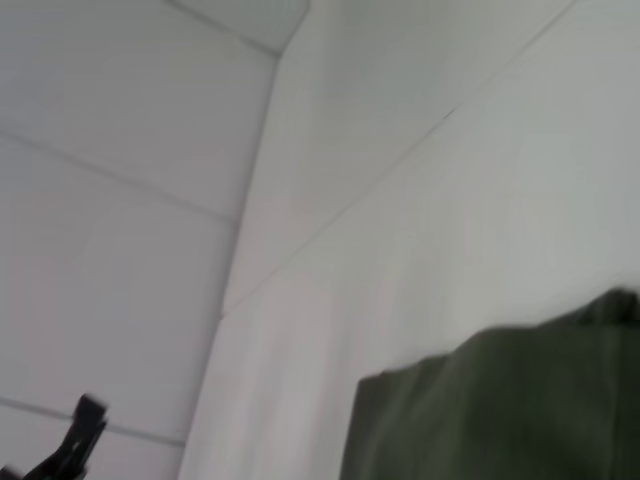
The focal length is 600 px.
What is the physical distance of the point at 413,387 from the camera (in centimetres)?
33.3

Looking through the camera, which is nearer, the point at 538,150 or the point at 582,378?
the point at 582,378

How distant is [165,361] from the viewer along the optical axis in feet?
3.162

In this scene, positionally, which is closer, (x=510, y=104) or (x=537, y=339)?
(x=537, y=339)

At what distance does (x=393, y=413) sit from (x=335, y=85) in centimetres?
59.9

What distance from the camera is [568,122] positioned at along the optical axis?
37.7cm

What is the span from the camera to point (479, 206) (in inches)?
16.93

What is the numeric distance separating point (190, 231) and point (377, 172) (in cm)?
54.6

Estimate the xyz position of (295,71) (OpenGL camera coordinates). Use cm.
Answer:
(-5.5, 31.1, -110.2)

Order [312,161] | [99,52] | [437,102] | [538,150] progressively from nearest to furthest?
[538,150] < [437,102] < [312,161] < [99,52]

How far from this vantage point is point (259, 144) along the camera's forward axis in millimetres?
1201

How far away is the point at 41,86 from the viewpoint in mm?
1045

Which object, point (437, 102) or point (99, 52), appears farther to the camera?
point (99, 52)

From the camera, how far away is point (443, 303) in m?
0.426

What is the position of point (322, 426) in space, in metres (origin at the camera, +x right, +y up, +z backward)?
(-0.003, -0.160, -0.529)

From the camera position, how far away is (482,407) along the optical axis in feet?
0.884

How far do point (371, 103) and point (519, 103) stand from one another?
286 millimetres

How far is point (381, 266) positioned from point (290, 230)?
0.297 metres

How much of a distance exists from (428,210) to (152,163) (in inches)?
28.43

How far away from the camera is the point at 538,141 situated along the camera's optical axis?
0.396 metres

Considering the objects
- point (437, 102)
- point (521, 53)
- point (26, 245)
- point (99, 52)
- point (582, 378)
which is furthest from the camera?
point (99, 52)

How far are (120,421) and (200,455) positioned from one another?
0.152 metres

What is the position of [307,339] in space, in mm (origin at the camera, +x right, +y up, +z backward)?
(-19, -100, -627)
